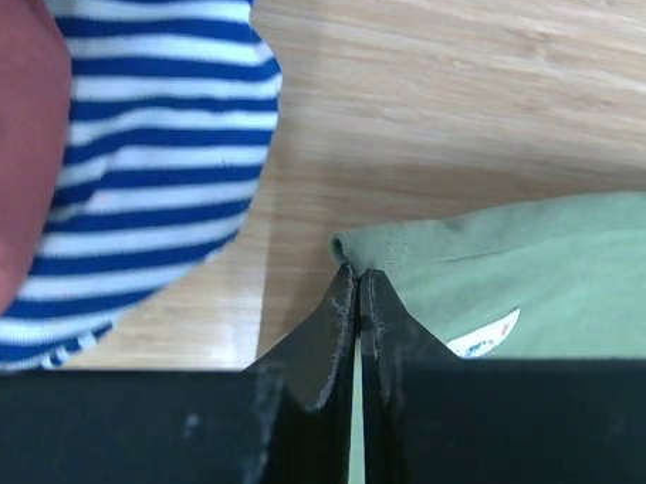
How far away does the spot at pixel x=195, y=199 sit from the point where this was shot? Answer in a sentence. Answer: It's roughly 14.0 centimeters from the lens.
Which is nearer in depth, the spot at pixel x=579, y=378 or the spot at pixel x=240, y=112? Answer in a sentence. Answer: The spot at pixel x=579, y=378 is in front.
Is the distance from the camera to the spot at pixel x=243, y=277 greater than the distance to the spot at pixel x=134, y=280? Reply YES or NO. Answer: YES
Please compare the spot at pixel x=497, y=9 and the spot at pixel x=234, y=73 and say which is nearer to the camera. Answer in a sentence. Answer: That's the spot at pixel x=234, y=73.
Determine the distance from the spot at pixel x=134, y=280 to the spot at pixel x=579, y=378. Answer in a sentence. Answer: The distance is about 11.8 centimeters.
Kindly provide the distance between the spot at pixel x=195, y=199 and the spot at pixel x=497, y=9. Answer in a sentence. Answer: The distance is about 15.4 centimeters.
